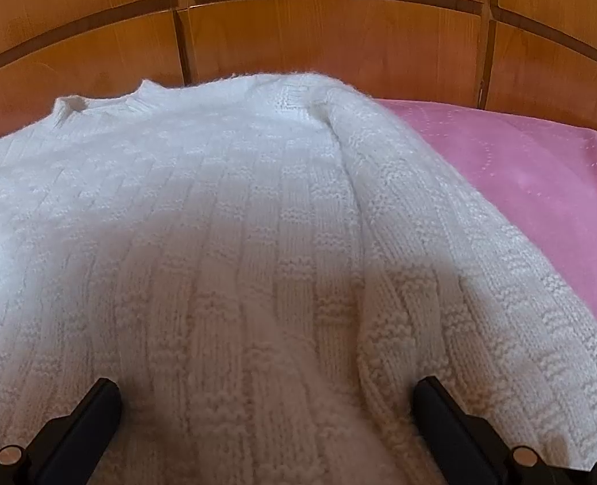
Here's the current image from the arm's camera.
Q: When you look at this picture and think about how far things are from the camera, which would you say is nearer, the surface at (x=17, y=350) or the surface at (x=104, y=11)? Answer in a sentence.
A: The surface at (x=17, y=350) is closest.
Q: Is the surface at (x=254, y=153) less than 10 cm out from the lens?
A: No.
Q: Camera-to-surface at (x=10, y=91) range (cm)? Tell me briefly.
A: Depth: 36.5 cm.
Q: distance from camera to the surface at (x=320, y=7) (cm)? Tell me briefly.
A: Somewhere near 36.6 cm.
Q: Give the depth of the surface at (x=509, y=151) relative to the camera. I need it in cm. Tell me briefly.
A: Depth: 25.9 cm.
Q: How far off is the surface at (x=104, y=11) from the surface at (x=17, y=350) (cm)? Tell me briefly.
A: Around 43.8 cm.
